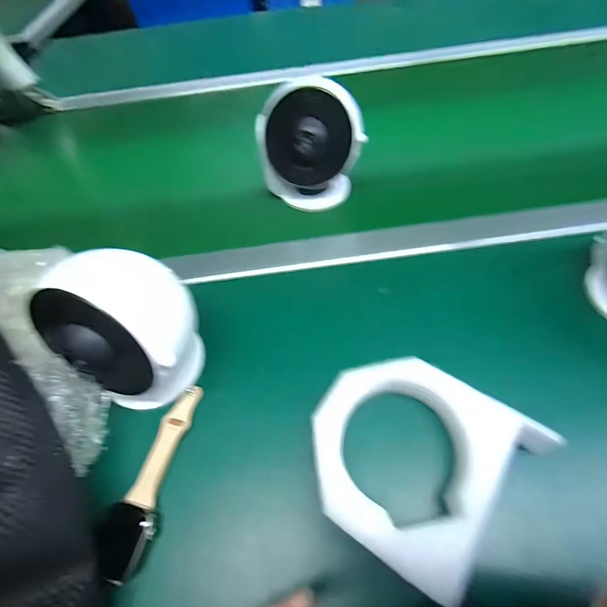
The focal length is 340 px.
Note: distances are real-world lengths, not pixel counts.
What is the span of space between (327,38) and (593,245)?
1086 millimetres

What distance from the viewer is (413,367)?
10.09 inches

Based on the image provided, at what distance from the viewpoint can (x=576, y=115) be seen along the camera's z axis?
0.801 meters

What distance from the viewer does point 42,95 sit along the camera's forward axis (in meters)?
0.630

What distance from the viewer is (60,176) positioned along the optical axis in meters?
0.671

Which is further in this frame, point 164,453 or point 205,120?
point 205,120

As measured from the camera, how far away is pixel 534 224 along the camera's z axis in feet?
1.196

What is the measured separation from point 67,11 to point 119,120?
2.896ft

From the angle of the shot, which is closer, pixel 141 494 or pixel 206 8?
pixel 141 494

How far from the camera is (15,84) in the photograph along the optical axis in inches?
23.42

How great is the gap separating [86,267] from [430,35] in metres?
1.225

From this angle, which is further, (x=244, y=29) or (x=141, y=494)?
(x=244, y=29)

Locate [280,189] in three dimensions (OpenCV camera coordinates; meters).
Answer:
(-0.028, -0.138, 0.412)

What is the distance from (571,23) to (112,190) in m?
1.196

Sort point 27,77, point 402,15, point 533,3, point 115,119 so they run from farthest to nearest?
point 402,15 > point 533,3 > point 115,119 > point 27,77

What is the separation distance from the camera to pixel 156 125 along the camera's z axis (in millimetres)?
844

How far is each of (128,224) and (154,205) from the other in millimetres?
91

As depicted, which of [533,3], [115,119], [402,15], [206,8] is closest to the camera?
[115,119]

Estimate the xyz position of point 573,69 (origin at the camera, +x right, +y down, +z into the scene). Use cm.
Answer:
(63.7, -55.1, 80.6)

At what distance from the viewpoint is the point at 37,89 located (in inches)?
24.39

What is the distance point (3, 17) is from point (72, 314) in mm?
1874

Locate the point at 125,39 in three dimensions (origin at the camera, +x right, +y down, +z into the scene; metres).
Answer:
(-0.438, -0.648, 0.841)

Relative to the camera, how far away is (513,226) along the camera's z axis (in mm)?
379
